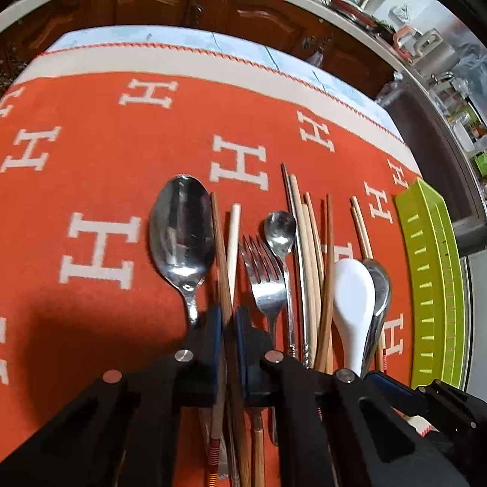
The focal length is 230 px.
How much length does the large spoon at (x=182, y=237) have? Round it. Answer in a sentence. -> It measures roughly 3 inches.
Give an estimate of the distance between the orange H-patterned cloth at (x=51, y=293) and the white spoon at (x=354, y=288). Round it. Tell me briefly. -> ~8 inches
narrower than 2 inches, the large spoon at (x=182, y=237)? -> yes
